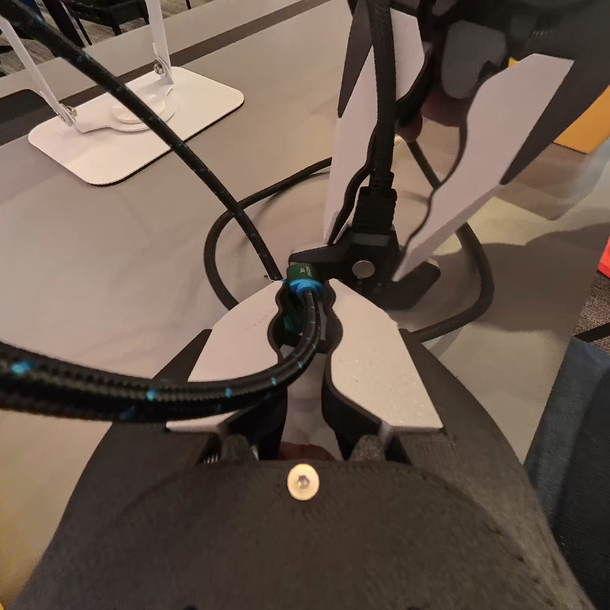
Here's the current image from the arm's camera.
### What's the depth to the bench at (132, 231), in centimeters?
23.6 centimeters or so.

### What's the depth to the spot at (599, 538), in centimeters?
14.2 centimeters or so.

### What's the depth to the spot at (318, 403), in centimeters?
16.5 centimeters or so.

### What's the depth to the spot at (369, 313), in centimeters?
10.1 centimeters or so.

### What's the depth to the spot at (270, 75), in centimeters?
37.4 centimeters or so.

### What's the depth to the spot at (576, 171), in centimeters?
26.5 centimeters or so.

